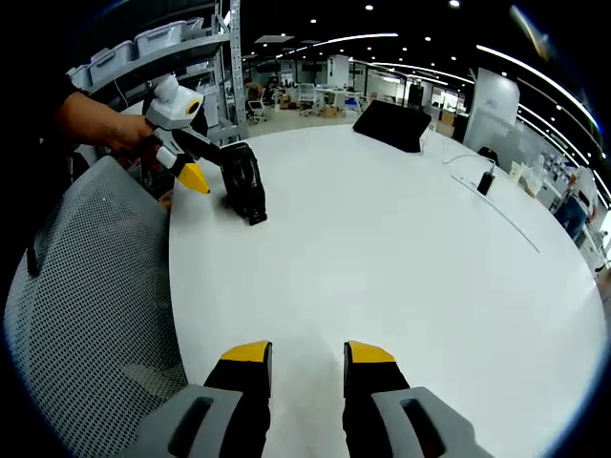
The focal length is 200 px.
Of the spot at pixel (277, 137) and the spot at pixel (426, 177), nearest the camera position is the spot at pixel (426, 177).
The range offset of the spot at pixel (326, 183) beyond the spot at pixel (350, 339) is 16.3 cm.
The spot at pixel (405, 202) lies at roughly 27.5 cm from the camera.
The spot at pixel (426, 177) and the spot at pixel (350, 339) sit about 34.4 cm from each other.
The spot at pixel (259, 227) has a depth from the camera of 24.6 cm.
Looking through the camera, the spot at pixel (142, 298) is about 16.5 cm away.
